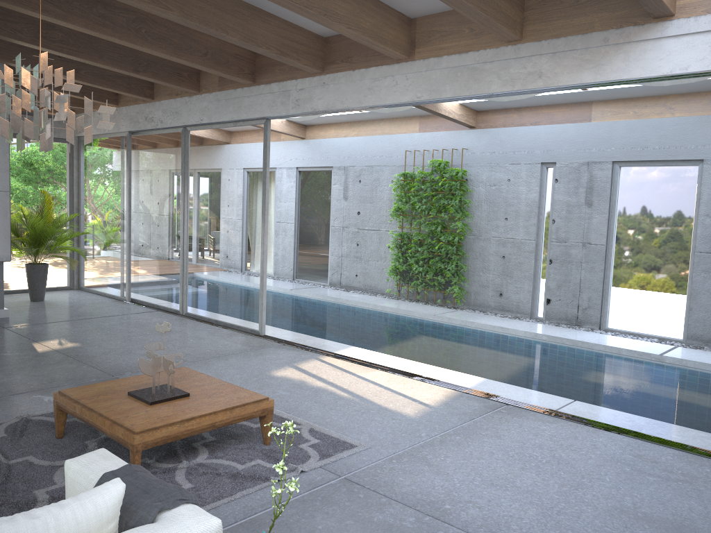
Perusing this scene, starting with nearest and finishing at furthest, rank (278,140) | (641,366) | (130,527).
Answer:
(130,527) < (641,366) < (278,140)

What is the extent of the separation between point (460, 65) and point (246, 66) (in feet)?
9.69

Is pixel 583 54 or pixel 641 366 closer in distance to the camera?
pixel 583 54

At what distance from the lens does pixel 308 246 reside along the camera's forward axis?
1331 centimetres

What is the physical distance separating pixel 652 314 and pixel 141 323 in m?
7.09

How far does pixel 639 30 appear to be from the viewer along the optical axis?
4543 mm

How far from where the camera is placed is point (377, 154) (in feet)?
38.8

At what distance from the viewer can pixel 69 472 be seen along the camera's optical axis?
273cm

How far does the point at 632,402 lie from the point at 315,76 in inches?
184

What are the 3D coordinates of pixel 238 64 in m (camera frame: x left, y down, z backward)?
(1.39, -2.40, -7.29)

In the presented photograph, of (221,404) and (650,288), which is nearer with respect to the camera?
(221,404)

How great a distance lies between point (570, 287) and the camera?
9385mm

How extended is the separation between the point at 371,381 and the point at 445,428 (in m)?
1.34

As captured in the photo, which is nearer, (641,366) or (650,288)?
(641,366)

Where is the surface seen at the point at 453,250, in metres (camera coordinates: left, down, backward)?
(-1.67, -0.27, -10.47)

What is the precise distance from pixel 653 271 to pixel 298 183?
747 centimetres

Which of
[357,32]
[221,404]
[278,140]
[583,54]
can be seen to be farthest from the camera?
[278,140]

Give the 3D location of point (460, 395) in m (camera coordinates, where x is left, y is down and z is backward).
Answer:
(-0.97, 1.19, -5.69)

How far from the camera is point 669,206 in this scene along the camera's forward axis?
27.8 feet

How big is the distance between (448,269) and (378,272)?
5.72ft

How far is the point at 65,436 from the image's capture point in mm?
4309

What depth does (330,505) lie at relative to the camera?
3.50m

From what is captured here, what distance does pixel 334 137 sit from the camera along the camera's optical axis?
41.6ft
